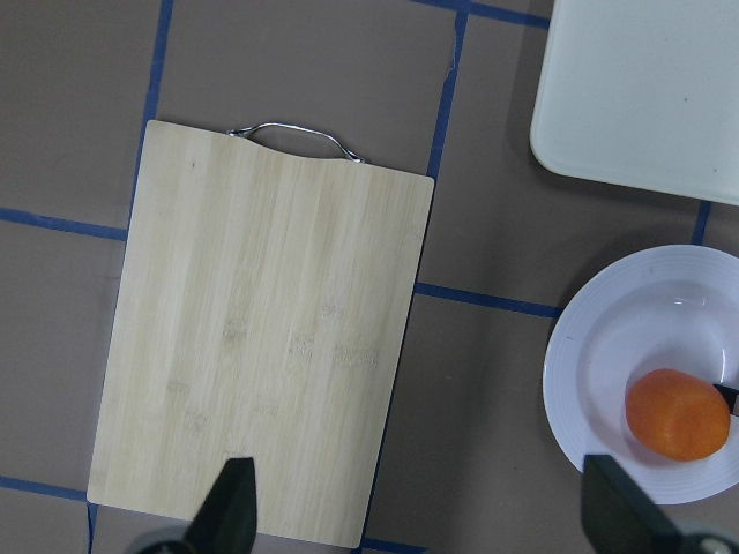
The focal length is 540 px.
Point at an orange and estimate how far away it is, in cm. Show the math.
Pixel: (678, 416)
Edge pixels: (662, 454), (691, 376)
Apparent size = √((691 − 662)² + (454 − 376)²) = 83 px
Real size ≈ 6.9 cm
Distance from the camera = focal length × real size ÷ apparent size = 540 × 6.9 ÷ 83 = 44.9 cm
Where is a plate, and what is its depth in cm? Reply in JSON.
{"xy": [661, 308], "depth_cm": 46.7}
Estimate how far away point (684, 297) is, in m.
0.462
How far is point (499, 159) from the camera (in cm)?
46.3
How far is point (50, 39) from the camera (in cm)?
44.6
